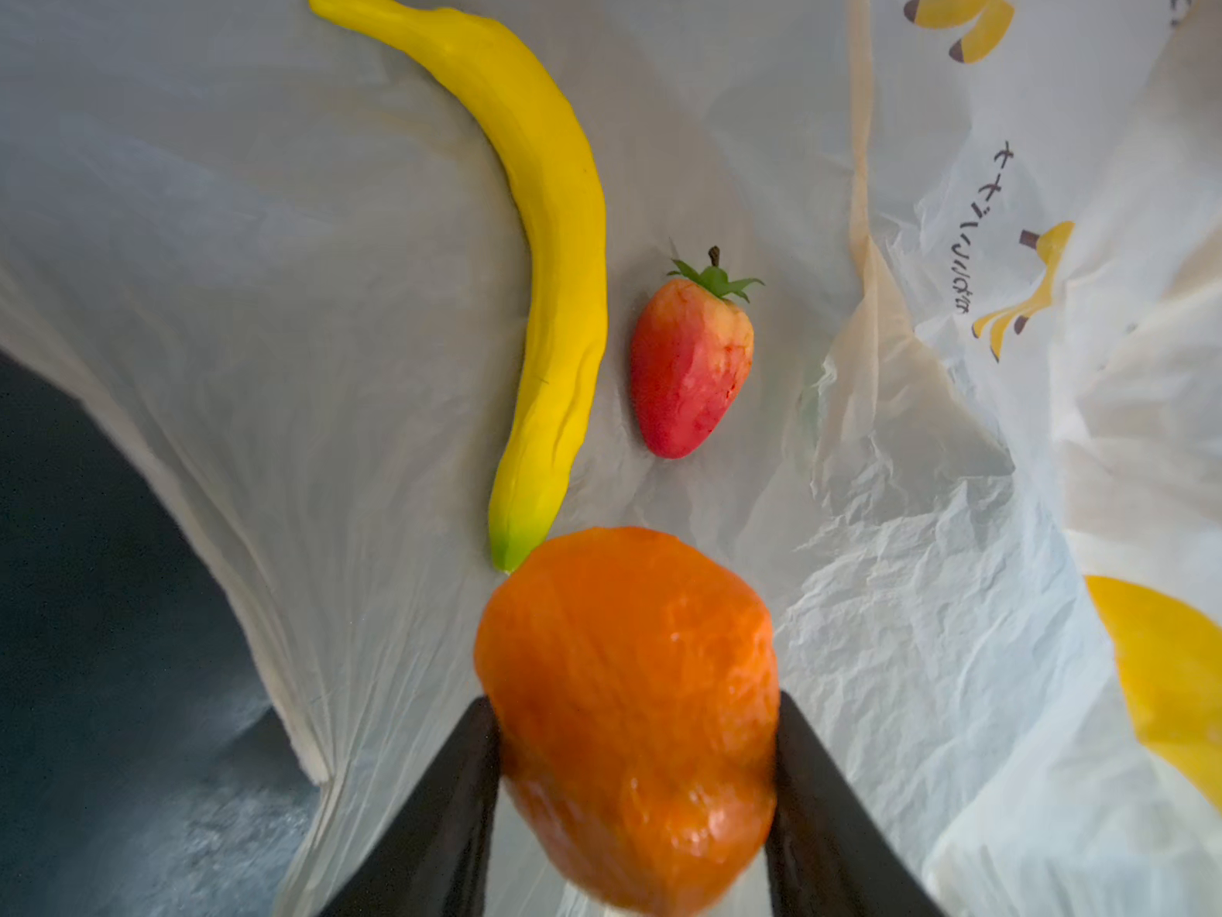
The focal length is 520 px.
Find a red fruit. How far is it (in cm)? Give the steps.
Position in the image: (694, 334)
Edges: (639, 320), (740, 386)
Apparent span = √((740 - 639)² + (386 - 320)²) = 121 px
Real span ≈ 5.2 cm
Distance from the camera = focal length · real span / apparent span = 520 · 5.2 / 121 = 22.3 cm
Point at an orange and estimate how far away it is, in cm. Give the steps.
Position in the image: (626, 673)
Edges: (502, 734), (777, 711)
Apparent span = √((777 - 502)² + (734 - 711)²) = 276 px
Real span ≈ 4.4 cm
Distance from the camera = focal length · real span / apparent span = 520 · 4.4 / 276 = 8.3 cm
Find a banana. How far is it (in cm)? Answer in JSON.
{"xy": [471, 53], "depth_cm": 17.4}
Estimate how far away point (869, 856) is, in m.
0.065
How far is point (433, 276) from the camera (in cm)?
18.4
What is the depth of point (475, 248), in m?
0.194
